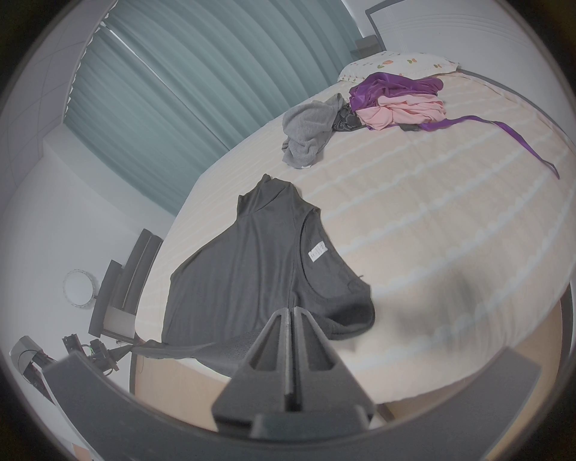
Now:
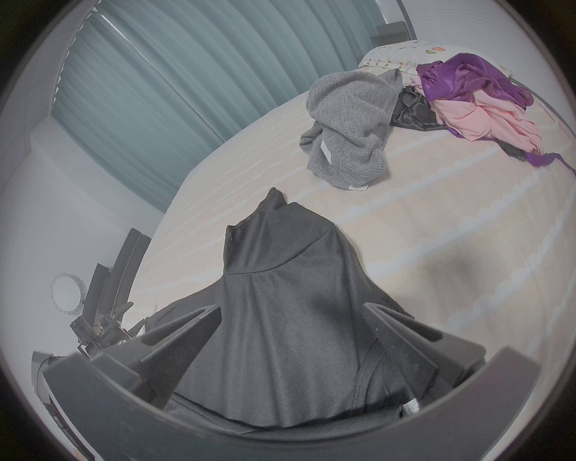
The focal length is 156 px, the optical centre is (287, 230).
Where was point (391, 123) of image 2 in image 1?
[333, 130]
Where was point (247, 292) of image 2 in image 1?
[250, 221]
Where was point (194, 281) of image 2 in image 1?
[216, 232]
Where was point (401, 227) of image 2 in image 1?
[320, 179]
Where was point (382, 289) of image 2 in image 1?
[307, 202]
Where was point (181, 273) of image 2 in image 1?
[205, 233]
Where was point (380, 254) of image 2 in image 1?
[309, 190]
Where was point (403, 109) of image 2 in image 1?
[340, 120]
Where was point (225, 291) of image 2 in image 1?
[237, 227]
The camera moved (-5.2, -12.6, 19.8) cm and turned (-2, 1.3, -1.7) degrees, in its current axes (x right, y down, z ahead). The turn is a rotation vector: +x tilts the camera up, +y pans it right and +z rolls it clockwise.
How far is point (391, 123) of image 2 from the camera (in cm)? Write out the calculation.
Same point in image 1: (333, 130)
Lens distortion: too large to triangulate
Depth by eye: about 22.8 cm
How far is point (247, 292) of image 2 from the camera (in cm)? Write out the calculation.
Same point in image 1: (250, 221)
Lens distortion: small
Corrected for the turn = (250, 221) rotated by (2, -1.3, 1.7) degrees = (247, 214)
Shift in y = 214 - 292 = -78 px
Pixels from centre = 214 - 230 = -16 px
Depth = (focal length * move down - pixels from centre * move ahead) / shift = (156 * (-12.6) - (-16) * 19.8) / (-78) = (-1965.6 - (-316.8)) / (-78) = -1648.8 / (-78) = 21.1 cm
